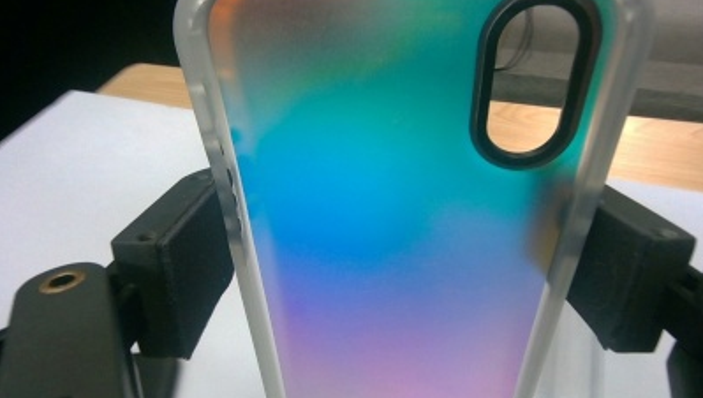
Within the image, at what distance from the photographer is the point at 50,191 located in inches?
16.74

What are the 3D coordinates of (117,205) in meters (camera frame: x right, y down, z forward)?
(-0.236, 0.006, 0.385)

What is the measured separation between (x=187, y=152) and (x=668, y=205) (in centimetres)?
43.3

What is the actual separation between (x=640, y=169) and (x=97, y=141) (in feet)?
1.885

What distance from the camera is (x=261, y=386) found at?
0.247 m

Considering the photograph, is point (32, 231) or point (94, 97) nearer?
point (32, 231)

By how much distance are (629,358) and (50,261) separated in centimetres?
45.8

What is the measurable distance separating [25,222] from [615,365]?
526 millimetres

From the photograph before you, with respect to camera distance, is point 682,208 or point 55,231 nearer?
point 682,208

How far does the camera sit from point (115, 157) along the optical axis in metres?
0.439

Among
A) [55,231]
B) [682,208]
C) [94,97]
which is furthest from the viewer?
[94,97]

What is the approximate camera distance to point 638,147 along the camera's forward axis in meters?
0.326

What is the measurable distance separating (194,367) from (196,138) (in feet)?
0.840

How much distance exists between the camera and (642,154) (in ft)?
1.053

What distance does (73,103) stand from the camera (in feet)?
1.803

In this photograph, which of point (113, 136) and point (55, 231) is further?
point (113, 136)

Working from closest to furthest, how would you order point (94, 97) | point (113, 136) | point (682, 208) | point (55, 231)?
point (682, 208)
point (55, 231)
point (113, 136)
point (94, 97)

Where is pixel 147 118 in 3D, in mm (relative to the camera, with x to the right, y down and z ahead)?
(-256, -100, 477)

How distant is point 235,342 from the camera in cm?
26.6

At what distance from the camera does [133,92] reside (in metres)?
0.562

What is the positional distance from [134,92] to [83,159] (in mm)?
158

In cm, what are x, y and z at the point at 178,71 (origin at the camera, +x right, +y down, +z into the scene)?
(-26.1, -19.4, 57.7)

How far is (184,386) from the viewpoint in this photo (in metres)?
0.255
